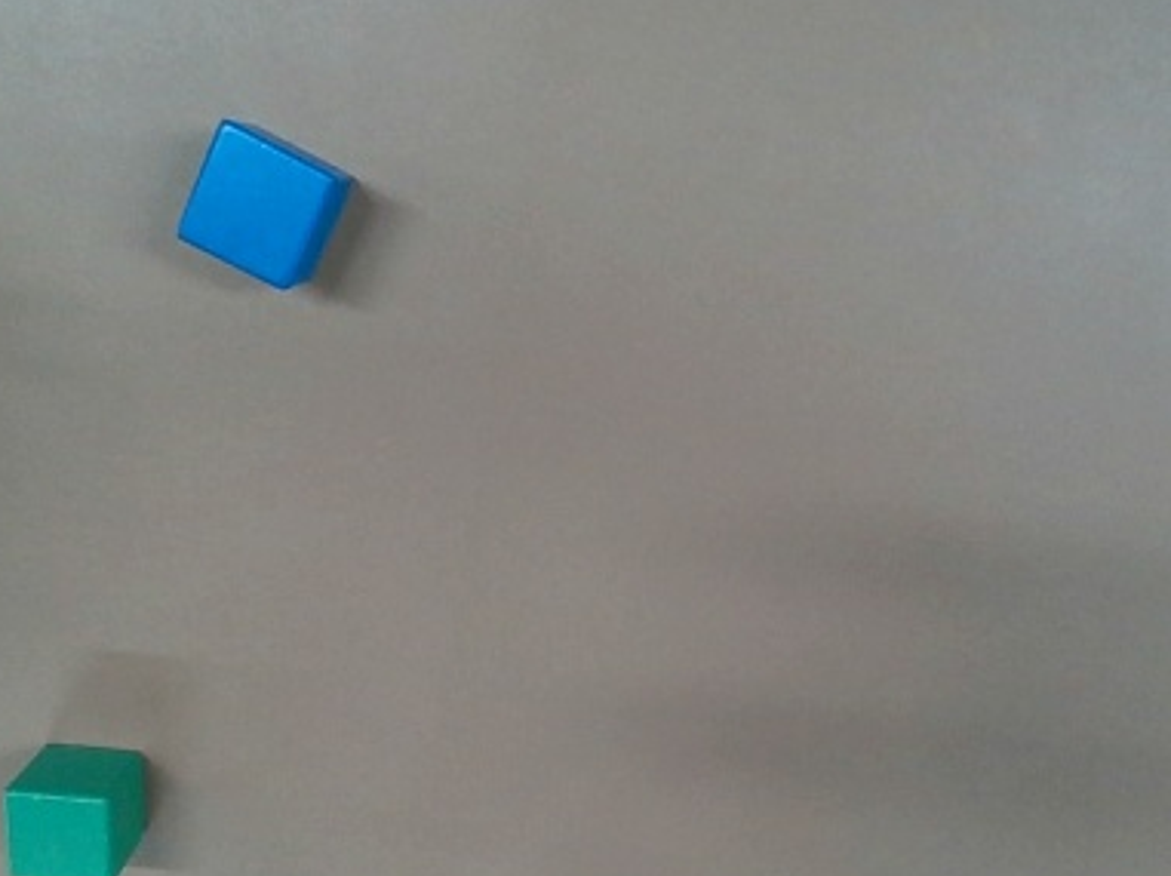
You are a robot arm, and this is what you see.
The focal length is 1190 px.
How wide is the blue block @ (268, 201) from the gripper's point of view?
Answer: 5.5 centimetres
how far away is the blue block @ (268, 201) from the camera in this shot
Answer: 46.7 centimetres
